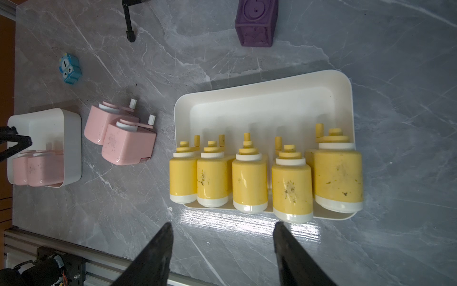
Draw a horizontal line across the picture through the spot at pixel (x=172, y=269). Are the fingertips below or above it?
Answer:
Above
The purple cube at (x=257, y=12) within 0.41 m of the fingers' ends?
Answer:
Yep
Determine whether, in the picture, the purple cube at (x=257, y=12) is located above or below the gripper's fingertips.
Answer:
Above
